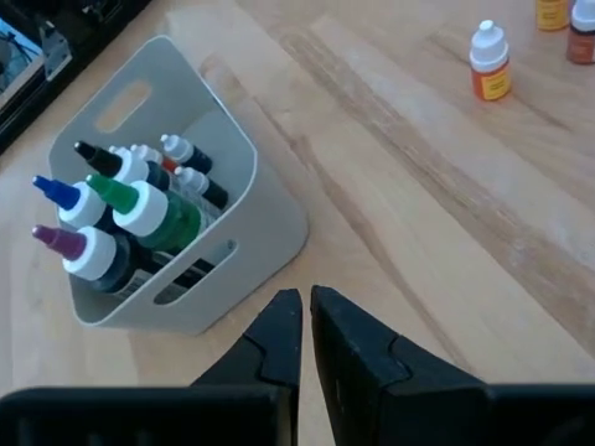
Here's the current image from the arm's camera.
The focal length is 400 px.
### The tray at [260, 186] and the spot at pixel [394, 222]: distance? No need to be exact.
They're about 9 cm apart.

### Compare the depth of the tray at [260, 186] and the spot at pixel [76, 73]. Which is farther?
The spot at pixel [76, 73] is the farther one.

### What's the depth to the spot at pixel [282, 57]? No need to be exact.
The depth is 36 cm.

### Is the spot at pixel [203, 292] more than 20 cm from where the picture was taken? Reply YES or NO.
YES

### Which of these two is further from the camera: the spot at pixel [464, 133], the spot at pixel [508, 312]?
Probably the spot at pixel [464, 133].

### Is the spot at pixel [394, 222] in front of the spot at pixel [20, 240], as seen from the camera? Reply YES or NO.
YES

